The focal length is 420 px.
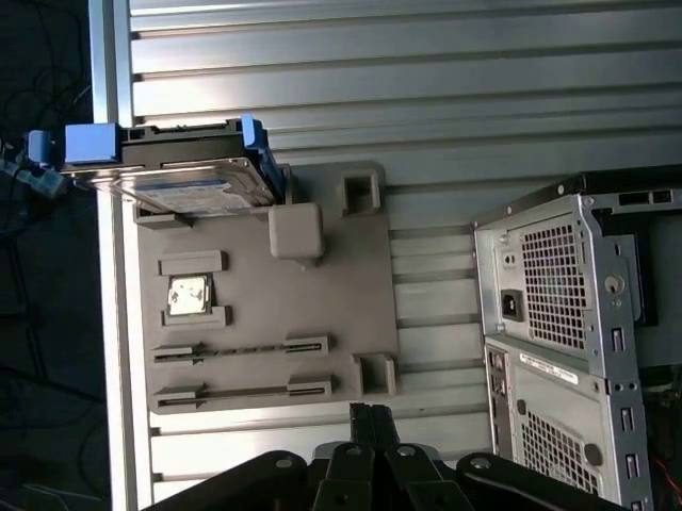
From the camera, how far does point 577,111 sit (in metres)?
0.383

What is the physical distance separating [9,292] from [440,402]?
1316 mm

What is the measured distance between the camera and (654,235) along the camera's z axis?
0.219 metres

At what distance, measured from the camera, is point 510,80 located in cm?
38.4

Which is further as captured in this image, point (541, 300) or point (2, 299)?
point (2, 299)

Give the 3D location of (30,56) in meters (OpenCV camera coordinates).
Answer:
(-0.901, -0.593, 1.209)

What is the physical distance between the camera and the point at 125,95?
14.95 inches

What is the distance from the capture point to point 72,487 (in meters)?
1.182

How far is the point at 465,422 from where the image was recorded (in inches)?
14.62

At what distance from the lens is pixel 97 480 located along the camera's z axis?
3.884 feet

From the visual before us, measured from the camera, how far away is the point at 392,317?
0.368 metres

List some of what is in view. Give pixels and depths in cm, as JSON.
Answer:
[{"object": "fixture plate", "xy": [321, 318], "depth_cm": 36.7}]

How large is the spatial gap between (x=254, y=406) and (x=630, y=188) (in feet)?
1.029

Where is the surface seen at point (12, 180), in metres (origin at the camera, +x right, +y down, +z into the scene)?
(-0.925, -0.227, 1.171)

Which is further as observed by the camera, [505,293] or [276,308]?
[276,308]

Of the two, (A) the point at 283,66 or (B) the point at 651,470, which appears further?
(A) the point at 283,66

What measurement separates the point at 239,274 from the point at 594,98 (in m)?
0.360

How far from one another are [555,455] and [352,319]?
179mm
